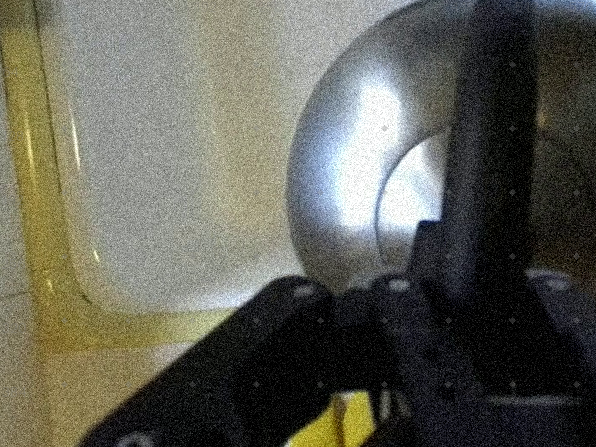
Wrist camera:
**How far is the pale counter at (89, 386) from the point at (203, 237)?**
164 mm

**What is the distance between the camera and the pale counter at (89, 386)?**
474 mm

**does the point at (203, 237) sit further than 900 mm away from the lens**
no

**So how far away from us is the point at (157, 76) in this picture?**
567 mm

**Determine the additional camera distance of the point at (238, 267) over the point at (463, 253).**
412 mm

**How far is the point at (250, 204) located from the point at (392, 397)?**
511 mm

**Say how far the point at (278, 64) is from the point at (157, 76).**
113 mm

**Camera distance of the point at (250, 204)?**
603 mm

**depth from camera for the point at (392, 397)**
98 mm

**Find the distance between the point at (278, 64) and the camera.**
594 mm

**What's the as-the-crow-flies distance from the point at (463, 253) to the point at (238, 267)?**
422 mm

